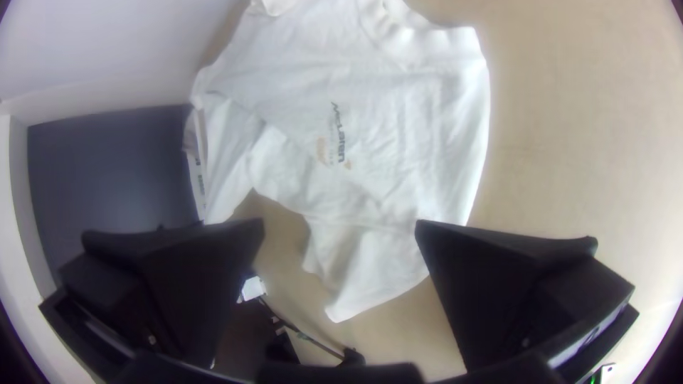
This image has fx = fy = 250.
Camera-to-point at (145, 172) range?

around 121.7 cm

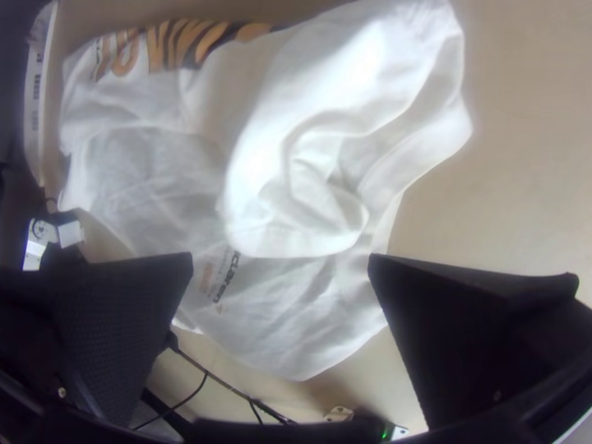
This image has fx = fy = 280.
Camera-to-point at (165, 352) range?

around 48.0 cm

